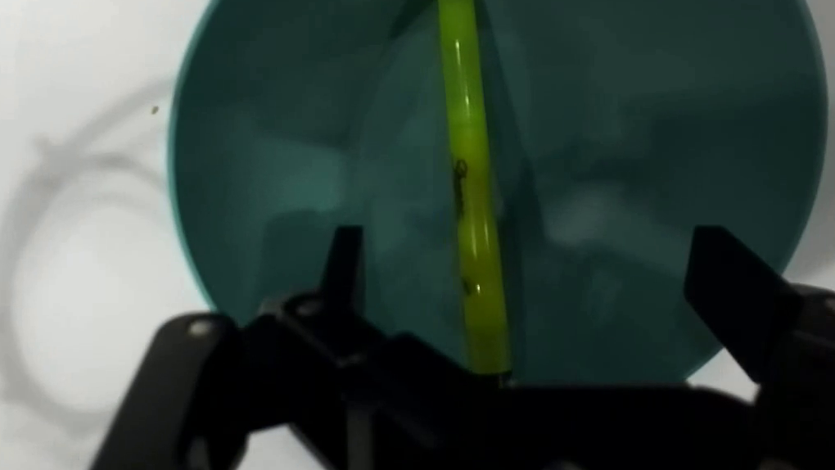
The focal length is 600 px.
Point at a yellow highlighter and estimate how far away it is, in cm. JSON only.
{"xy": [459, 38], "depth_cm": 19.3}
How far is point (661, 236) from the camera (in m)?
0.213
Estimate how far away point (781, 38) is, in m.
0.159
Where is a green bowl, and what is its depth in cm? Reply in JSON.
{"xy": [656, 74], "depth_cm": 19.9}
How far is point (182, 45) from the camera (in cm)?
19.6
